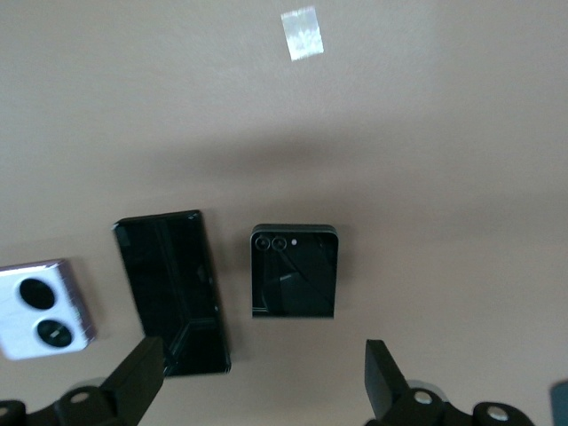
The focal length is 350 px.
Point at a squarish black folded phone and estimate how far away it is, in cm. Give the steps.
Pixel: (295, 271)
Edges: (294, 224), (294, 318)
Apparent size = 318 - 224 = 94 px
Actual size ≈ 8.2 cm
Depth = focal length · actual size / apparent size = 350 · 8.2 / 94 = 30.5 cm
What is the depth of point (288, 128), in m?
0.261
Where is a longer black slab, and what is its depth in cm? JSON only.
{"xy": [171, 290], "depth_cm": 29.4}
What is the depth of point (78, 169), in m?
0.268
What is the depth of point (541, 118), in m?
0.261
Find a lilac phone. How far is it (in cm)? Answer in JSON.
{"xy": [43, 305], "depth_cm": 29.1}
